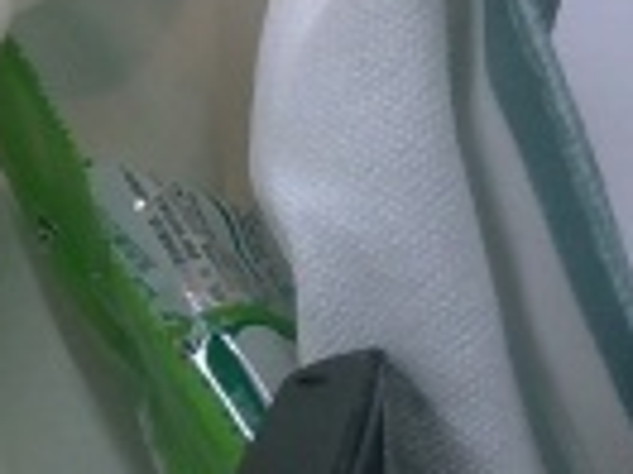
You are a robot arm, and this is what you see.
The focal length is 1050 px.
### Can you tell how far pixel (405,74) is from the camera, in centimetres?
around 10.5 centimetres

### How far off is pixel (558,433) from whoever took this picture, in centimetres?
around 9.7 centimetres

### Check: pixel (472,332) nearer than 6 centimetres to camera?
no

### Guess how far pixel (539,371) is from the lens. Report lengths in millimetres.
around 98 millimetres

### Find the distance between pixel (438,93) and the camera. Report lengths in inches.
around 4.1 inches

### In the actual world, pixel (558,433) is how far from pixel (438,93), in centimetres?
around 3.5 centimetres

